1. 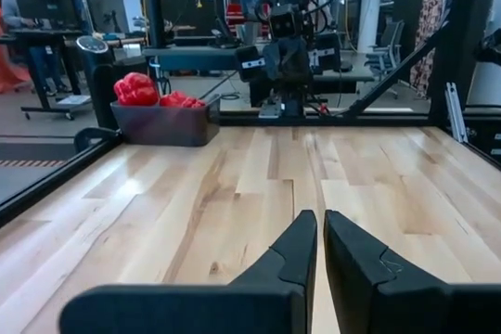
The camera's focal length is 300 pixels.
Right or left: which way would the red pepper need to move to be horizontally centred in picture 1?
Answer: Right
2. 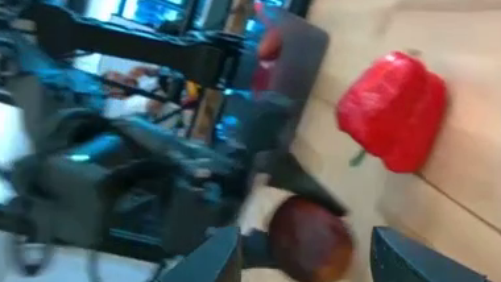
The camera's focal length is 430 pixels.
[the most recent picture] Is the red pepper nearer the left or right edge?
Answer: Right
